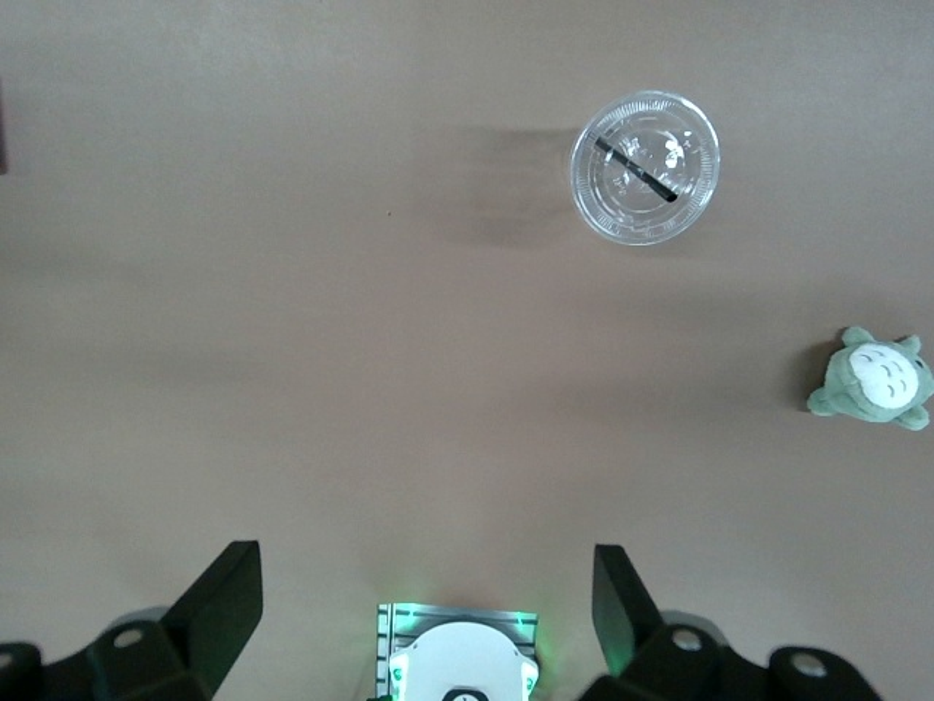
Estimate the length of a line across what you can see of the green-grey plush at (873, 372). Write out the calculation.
Actual size: about 7.6 cm
Opposite edges: (866, 421), (879, 340)
Size in pixels = sqrt((879 - 866)^2 + (421 - 340)^2) = 82 px
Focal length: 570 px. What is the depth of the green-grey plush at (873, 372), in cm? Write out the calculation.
Depth = focal length * actual size / size in pixels = 570 * 7.6 / 82 = 52.8 cm
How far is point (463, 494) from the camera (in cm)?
62.9
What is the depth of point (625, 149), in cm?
37.6
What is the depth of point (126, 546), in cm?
66.0
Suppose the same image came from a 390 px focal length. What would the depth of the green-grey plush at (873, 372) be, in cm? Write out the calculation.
Depth = focal length * actual size / size in pixels = 390 * 7.6 / 82 = 36.1 cm
